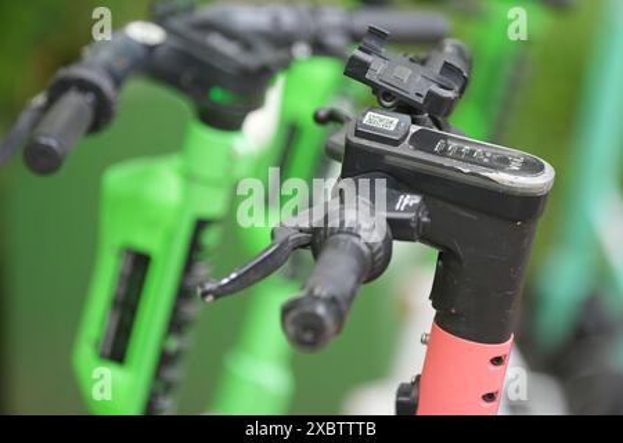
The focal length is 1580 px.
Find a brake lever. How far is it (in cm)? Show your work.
Pixel: (258, 265)
Opposite edges: (204, 301), (310, 231)
Size in the image = √((310 - 204)² + (301 - 231)²) = 127 px
True size ≈ 9.5 cm
Distance = focal length × true size / size in the image = 1580 × 9.5 / 127 = 118.2 cm
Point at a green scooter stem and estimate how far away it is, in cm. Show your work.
Pixel: (262, 320)
Opposite edges: (248, 411), (314, 57)
Size in the image = √((314 - 248)² + (411 - 57)²) = 360 px
True size ≈ 45.0 cm
Distance = focal length × true size / size in the image = 1580 × 45.0 / 360 = 197.5 cm
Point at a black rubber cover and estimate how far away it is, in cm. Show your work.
Pixel: (60, 132)
Opposite edges: (32, 169), (86, 93)
Size in the image = √((86 - 32)² + (169 - 93)²) = 93 px
True size ≈ 8.2 cm
Distance = focal length × true size / size in the image = 1580 × 8.2 / 93 = 139.3 cm
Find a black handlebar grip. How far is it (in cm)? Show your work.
Pixel: (327, 292)
Opposite edges: (296, 346), (357, 237)
Size in the image = √((357 - 296)² + (346 - 237)²) = 125 px
True size ≈ 8.7 cm
Distance = focal length × true size / size in the image = 1580 × 8.7 / 125 = 110.0 cm
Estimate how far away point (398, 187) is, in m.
1.246
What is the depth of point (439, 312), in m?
1.315
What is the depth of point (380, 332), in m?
2.539
